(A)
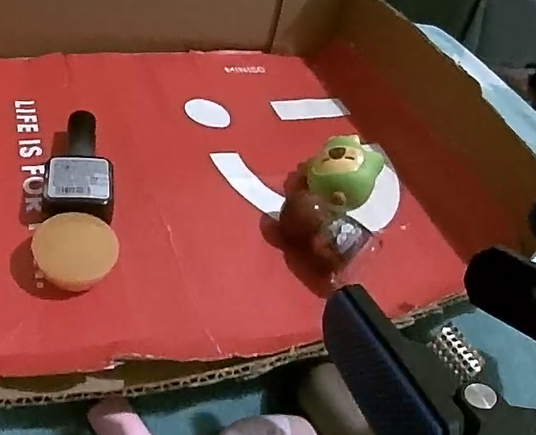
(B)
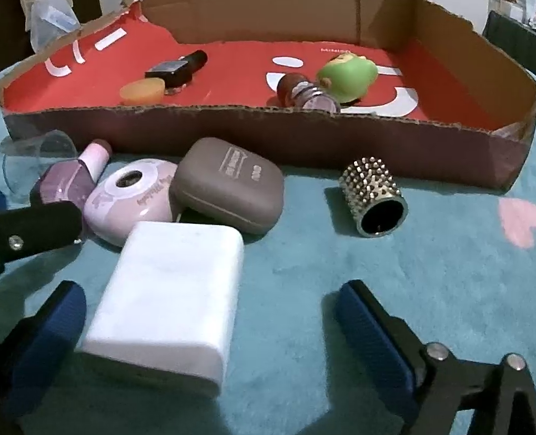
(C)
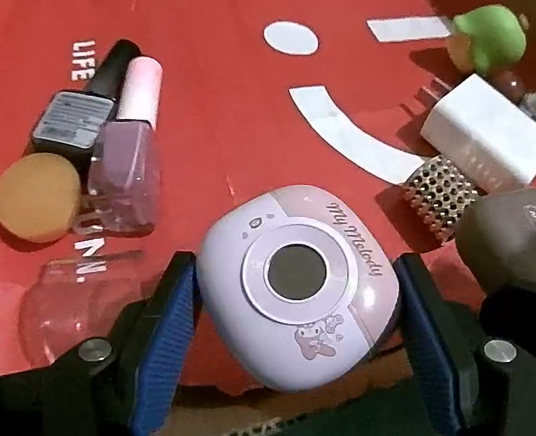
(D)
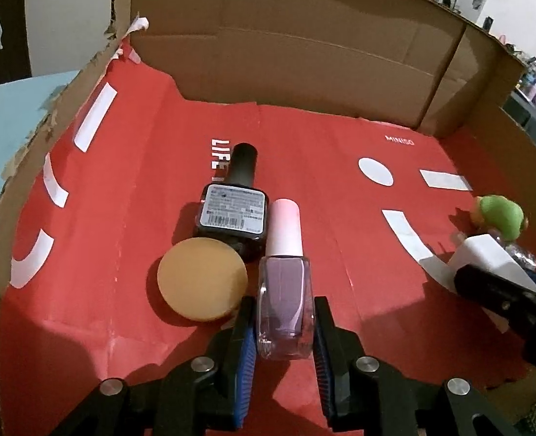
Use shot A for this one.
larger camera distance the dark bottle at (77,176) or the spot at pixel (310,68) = spot at pixel (310,68)
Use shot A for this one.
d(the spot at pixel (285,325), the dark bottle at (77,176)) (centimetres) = 12.1
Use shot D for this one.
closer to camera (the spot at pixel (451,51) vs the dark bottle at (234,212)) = dark bottle at (234,212)
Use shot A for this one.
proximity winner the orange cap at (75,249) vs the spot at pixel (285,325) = orange cap at (75,249)
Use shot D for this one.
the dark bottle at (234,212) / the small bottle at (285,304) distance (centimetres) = 5.6
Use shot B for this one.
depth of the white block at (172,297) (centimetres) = 9.6
